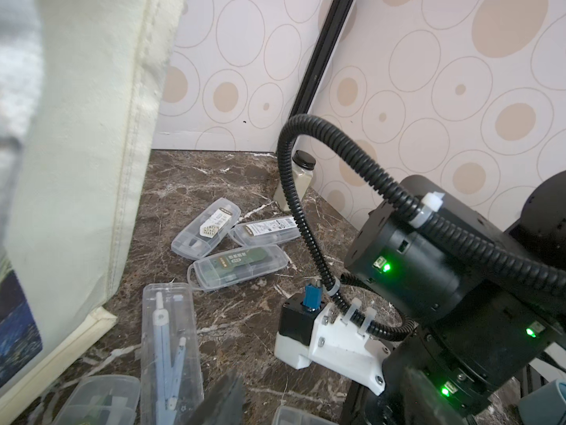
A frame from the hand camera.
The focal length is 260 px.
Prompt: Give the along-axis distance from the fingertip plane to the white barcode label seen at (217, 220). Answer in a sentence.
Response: Only counting the approach direction, the white barcode label seen at (217, 220) is forward of the fingertip plane by 28.8 centimeters.

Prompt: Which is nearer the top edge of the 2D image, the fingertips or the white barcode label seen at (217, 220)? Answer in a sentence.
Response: The white barcode label seen at (217, 220) is nearer the top of the 2D image than the fingertips.

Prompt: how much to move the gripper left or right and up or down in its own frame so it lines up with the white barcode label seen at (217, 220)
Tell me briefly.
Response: The gripper should go 14.9 centimeters left and 6.7 centimeters down.

